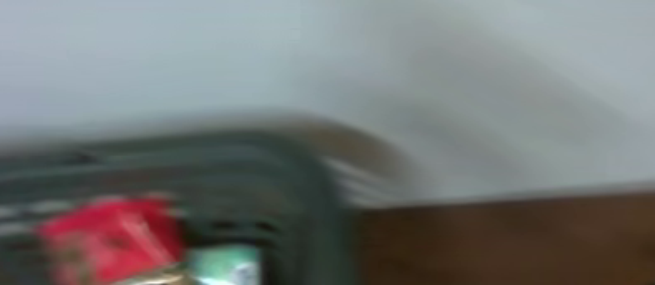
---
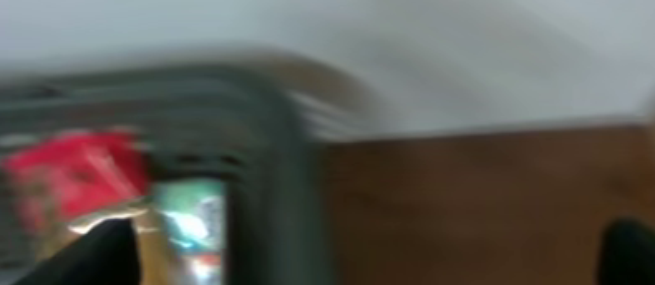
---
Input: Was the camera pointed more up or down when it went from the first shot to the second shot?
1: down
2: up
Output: 1
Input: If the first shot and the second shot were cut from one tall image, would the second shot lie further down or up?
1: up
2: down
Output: 2
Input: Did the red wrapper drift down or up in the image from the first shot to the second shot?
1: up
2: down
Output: 1
